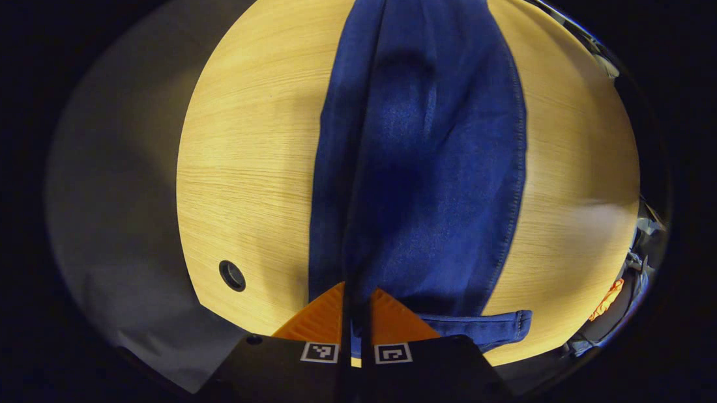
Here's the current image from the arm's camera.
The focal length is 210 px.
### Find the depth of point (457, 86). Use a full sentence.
Point (457, 86) lies at roughly 0.152 metres from the camera.

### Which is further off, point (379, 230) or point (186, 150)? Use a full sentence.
Comparing how far point (379, 230) and point (186, 150) are from the camera, the farther is point (186, 150).

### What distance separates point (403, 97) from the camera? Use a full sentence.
Looking through the camera, point (403, 97) is about 0.153 metres away.

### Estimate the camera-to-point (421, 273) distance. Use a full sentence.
The camera is separated from point (421, 273) by 0.170 metres.

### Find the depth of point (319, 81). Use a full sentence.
The camera sees point (319, 81) at a depth of 0.187 metres.

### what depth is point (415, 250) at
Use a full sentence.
Along the camera's viewing axis, point (415, 250) is 0.169 metres out.

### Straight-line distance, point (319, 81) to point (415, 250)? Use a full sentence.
A straight line from point (319, 81) to point (415, 250) would be 0.215 metres long.

